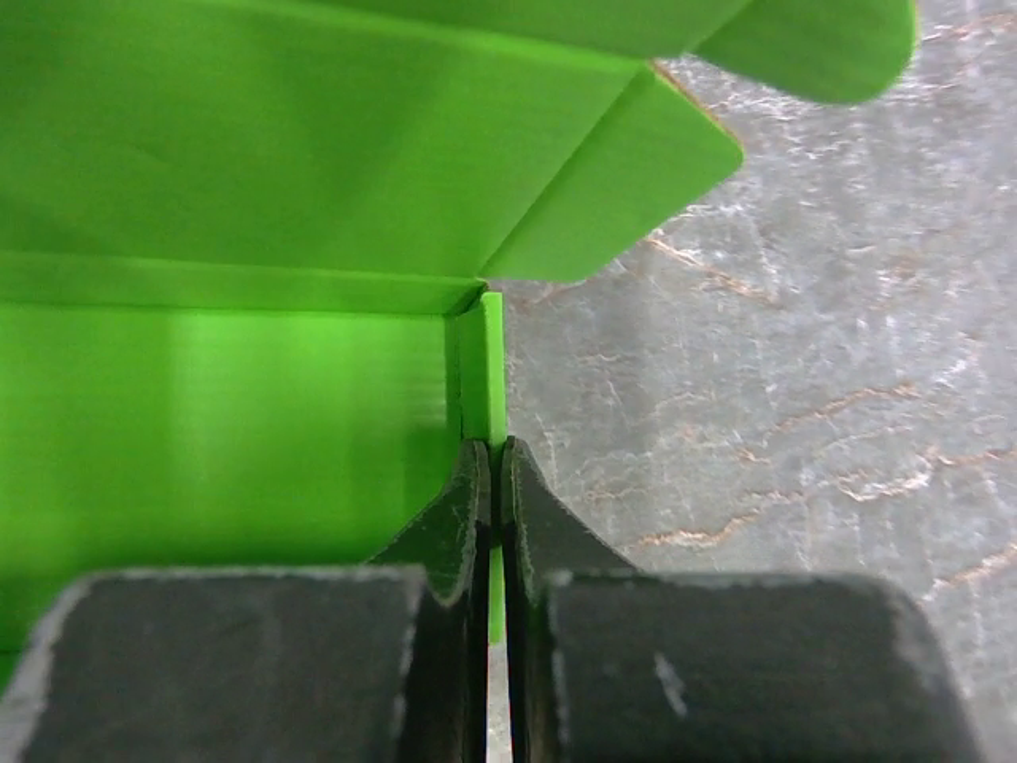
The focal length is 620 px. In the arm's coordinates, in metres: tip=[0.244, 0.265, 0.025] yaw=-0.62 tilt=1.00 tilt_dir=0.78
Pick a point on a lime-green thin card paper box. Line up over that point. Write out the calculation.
Lime-green thin card paper box: at (262, 197)
Going straight down, the gripper lands at: (481, 457)
Offset right in the picture ~ -0.050 m
Offset up in the picture ~ 0.043 m
Picture right, in the arm's axes = (cos(yaw), sin(yaw)) = (cos(-0.62), sin(-0.62)) = (0.814, -0.581)
Picture up, in the arm's axes = (-sin(yaw), cos(yaw)) = (0.581, 0.814)
Move = offset right * picture right + offset up * picture up = -0.050 * (0.814, -0.581) + 0.043 * (0.581, 0.814) = (-0.016, 0.064) m
New position = tip + move = (0.244, 0.265) + (-0.016, 0.064) = (0.228, 0.329) m
Length of the move = sqrt((-0.016)**2 + 0.064**2) = 0.066 m
Lined up already (within 0.02 m)? 0.066 >= 0.02, so no
